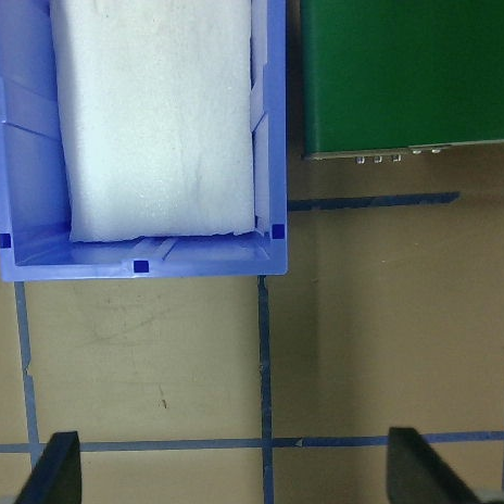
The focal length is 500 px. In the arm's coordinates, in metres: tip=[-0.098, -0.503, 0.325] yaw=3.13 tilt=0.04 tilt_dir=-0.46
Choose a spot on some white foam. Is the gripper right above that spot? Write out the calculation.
White foam: pixel (155, 71)
Where the gripper would land: (219, 289)
Gap right in the image ≈ -0.050 m
Gap up in the image ≈ 0.195 m
Image right, in the arm's axes = (cos(yaw), sin(yaw)) = (cos(3.13), sin(3.13)) = (-1.000, 0.012)
Image up, in the arm's axes = (-sin(yaw), cos(yaw)) = (-0.012, -1.000)
Move = gap right × image right + gap up × image up = -0.050 × (-1.000, 0.012) + 0.195 × (-0.012, -1.000) = (0.048, -0.196) m
Target = tip + move = (-0.098, -0.503) + (0.048, -0.196) = (-0.050, -0.699) m
Distance to move = √(0.048² + (-0.196)²) = 0.202 m
Lined up (within 0.02 m)? 0.202 ≥ 0.02, so no
